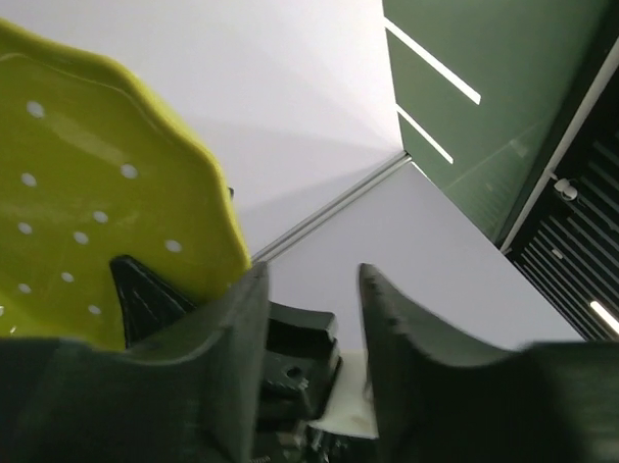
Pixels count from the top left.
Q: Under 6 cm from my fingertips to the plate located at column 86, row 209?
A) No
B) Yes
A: A) No
